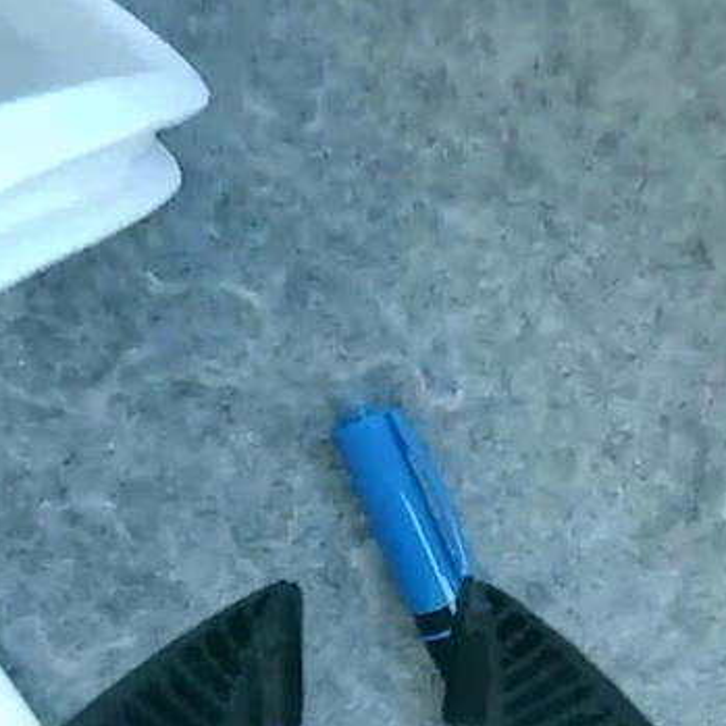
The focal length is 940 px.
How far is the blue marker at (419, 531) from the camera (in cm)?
18.6
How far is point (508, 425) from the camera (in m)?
0.191
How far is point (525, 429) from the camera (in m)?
0.192
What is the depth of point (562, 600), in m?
0.193
